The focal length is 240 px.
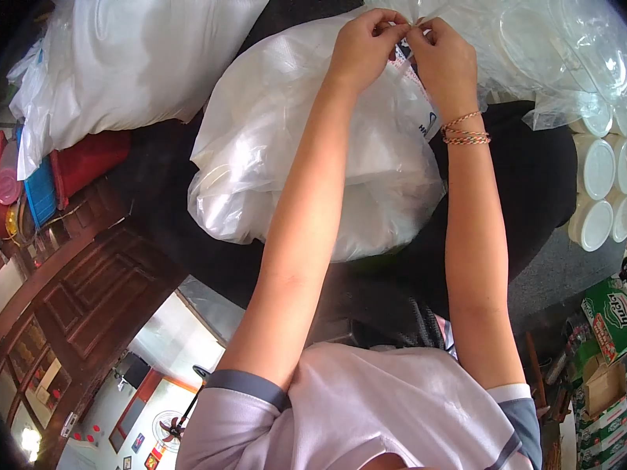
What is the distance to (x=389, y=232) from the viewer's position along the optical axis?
0.388 meters

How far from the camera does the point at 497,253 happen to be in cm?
19.4

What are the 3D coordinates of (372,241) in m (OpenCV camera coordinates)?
(0.099, 0.011, 0.396)

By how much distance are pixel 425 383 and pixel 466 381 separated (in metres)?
0.042

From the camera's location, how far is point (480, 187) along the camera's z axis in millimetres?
191

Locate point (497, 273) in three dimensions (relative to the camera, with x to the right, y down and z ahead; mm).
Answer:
(190, 39, 195)

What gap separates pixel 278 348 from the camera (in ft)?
0.661

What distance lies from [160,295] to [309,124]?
34.85 inches

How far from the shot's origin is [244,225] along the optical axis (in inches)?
13.67

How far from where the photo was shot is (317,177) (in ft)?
0.773

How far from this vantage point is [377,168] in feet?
0.885

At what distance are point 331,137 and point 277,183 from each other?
0.093m

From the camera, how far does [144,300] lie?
0.724 meters

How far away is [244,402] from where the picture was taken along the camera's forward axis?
0.153 meters

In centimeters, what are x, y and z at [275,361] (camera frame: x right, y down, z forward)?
(-3.5, 11.3, 19.2)

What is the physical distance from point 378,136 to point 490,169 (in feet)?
0.446

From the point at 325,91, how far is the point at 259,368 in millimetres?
271
